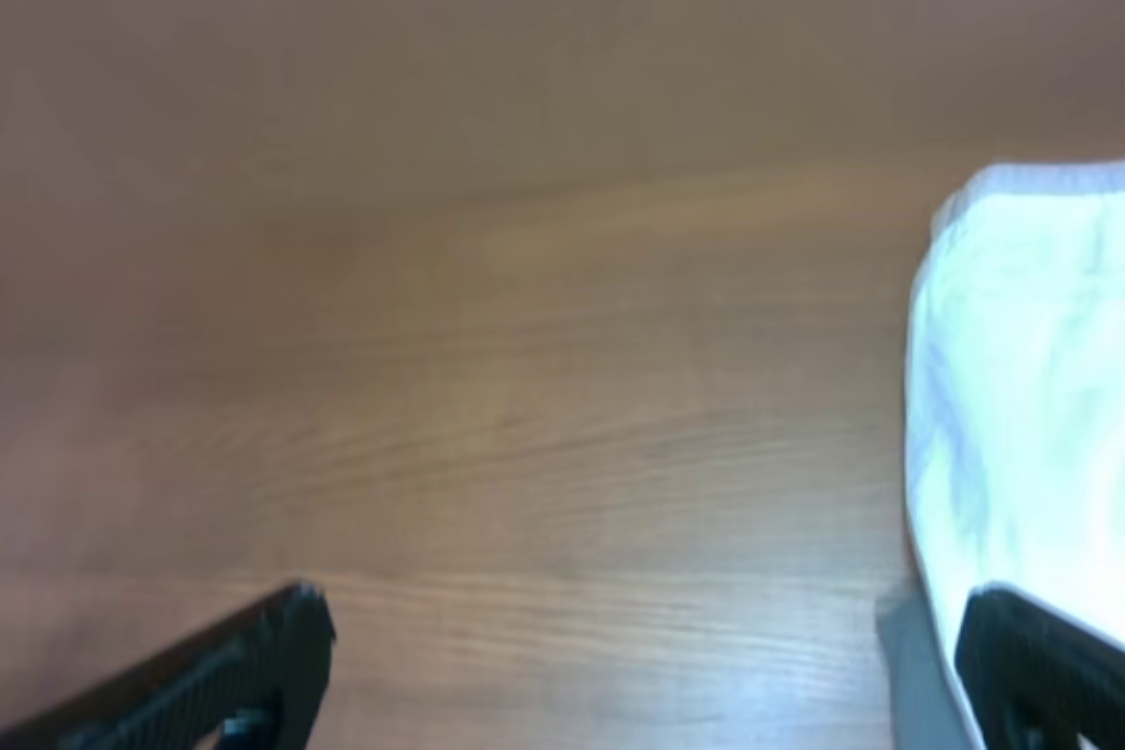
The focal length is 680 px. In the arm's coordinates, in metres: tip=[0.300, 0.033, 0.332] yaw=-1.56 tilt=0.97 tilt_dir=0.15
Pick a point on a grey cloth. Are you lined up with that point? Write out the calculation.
Grey cloth: pixel (926, 715)
Where the gripper would land, going straight down: (761, 732)
Error right in the picture ≈ 0.088 m
Error up in the picture ≈ 0.007 m
Picture right, in the arm's axes = (cos(yaw), sin(yaw)) = (cos(-1.56), sin(-1.56)) = (0.011, -1.000)
Picture up, in the arm's axes = (-sin(yaw), cos(yaw)) = (1.000, 0.011)
Move = error right · picture right + error up · picture up = 0.088 · (0.011, -1.000) + 0.007 · (1.000, 0.011) = (0.008, -0.088) m
Target = tip + move = (0.300, 0.033) + (0.008, -0.088) = (0.308, -0.055) m
Length of the move = √(0.008² + (-0.088)²) = 0.088 m
Lined up (within 0.02 m)? 0.088 ≥ 0.02, so no
